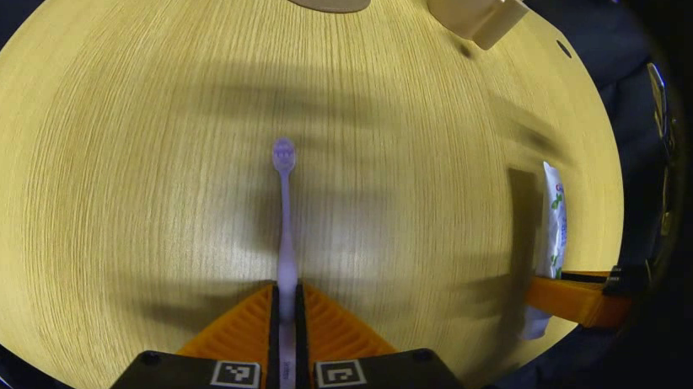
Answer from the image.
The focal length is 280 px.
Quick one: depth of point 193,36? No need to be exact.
16cm
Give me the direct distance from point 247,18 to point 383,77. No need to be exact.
14cm
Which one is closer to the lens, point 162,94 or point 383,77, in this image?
point 162,94
